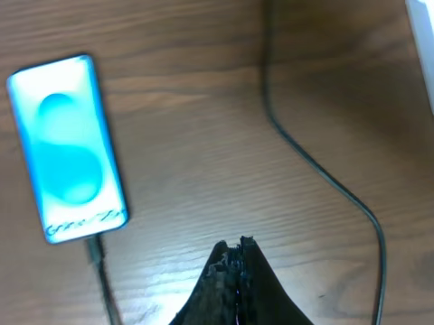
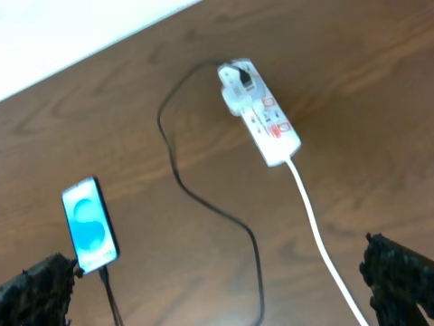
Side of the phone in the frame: left.
